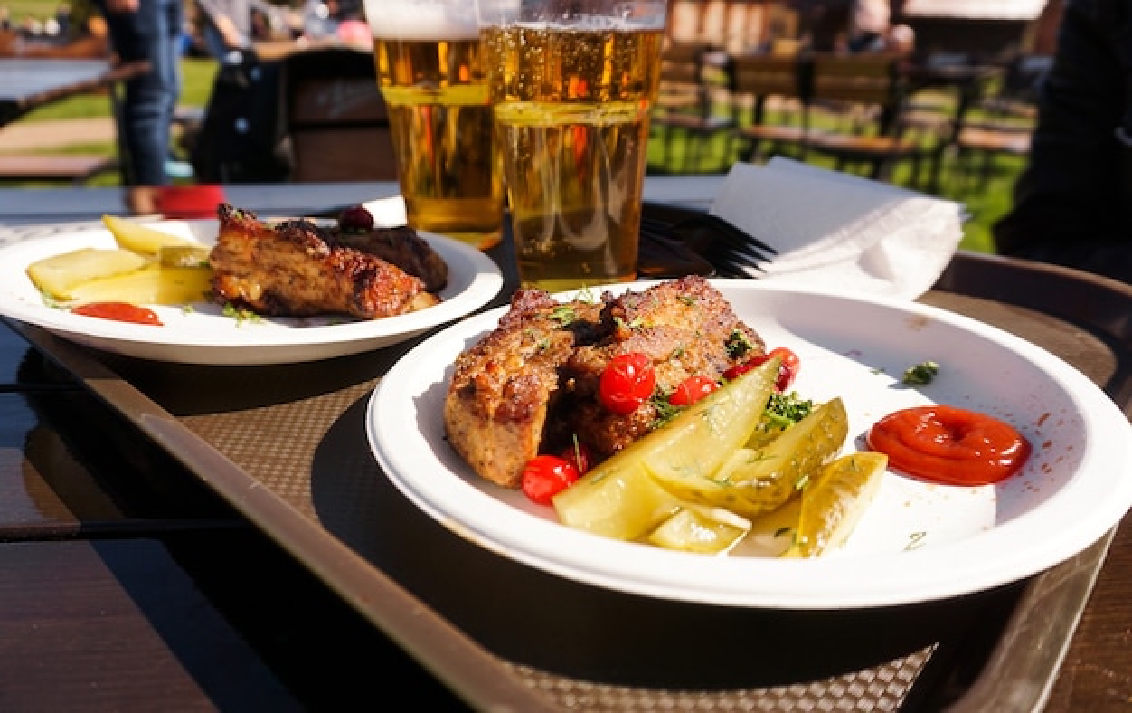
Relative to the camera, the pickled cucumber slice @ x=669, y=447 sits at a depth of 0.332 m.
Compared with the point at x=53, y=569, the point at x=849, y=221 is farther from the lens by 0.215 m.
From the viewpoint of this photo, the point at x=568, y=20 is 0.466 m away.
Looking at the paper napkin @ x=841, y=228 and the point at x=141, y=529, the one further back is the paper napkin @ x=841, y=228.
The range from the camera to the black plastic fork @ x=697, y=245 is 0.551 m.
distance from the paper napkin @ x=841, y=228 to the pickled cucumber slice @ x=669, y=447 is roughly 0.241 m
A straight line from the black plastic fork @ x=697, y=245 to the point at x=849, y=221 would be 0.067 m long.
